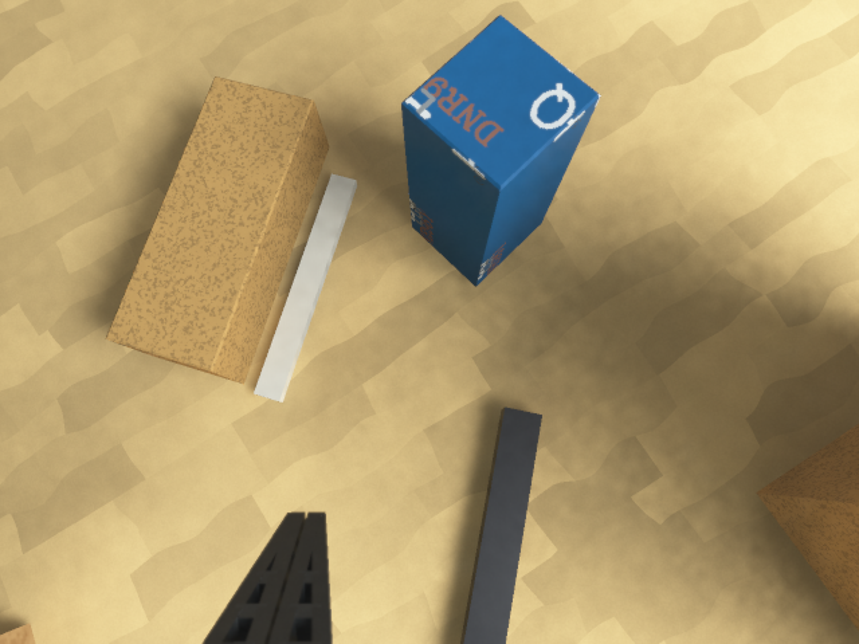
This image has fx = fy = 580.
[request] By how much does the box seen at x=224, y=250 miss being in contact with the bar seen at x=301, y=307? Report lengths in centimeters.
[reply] 0.7 cm
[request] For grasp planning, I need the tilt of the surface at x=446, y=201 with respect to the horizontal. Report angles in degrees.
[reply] 90 degrees
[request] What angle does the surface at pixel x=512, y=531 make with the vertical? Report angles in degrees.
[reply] 90 degrees
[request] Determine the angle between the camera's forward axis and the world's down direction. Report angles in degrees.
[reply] 13 degrees
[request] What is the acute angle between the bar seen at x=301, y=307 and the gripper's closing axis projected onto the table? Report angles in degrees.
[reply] 73 degrees
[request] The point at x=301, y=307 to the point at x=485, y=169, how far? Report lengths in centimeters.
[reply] 11.4 cm
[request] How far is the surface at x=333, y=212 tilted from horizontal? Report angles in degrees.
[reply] 0 degrees
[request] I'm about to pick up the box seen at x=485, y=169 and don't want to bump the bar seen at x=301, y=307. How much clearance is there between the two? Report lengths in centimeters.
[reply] 3.0 cm
